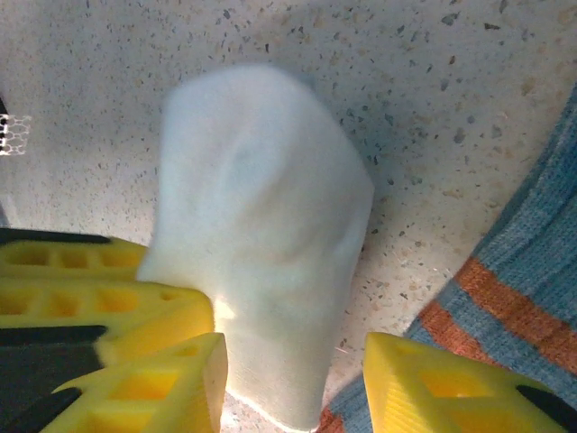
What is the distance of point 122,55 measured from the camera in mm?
213

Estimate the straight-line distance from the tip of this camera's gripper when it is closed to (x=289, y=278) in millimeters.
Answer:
20

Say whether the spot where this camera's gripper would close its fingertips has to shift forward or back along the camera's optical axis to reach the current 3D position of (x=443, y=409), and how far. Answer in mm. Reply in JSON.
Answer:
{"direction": "back", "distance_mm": 37}

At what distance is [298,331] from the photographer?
0.106 metres

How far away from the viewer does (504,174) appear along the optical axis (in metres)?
0.101

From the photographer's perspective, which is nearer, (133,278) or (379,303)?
(133,278)

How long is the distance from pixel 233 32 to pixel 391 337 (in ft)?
0.462

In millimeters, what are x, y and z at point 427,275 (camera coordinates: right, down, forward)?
(47, 19, 119)

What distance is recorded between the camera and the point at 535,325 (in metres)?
0.090

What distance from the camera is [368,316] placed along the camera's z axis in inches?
5.35

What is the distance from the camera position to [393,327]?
5.12 inches

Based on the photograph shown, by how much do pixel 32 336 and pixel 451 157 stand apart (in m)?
0.120

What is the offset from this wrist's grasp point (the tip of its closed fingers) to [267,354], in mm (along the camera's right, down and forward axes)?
(-8, 6, 14)

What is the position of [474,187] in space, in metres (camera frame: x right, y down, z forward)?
(0.056, -0.010, 0.106)

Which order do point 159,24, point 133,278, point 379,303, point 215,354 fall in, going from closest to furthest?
point 215,354
point 133,278
point 379,303
point 159,24

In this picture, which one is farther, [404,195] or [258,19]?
[258,19]

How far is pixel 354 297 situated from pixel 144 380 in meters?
0.087

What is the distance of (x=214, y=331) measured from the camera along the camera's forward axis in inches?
4.41

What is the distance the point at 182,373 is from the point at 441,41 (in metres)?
0.113

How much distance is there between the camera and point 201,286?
0.106m

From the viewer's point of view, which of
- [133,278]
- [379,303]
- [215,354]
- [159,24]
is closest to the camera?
[215,354]

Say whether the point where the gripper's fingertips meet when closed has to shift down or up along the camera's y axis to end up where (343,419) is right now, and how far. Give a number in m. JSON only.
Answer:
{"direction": "down", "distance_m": 0.045}

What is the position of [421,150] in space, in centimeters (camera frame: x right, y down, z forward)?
(4.3, -2.3, 11.4)

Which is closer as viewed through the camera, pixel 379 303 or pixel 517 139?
pixel 517 139

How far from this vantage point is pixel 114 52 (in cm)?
21.8

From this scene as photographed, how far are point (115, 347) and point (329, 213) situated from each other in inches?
2.58

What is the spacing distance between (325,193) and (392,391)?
0.053 m
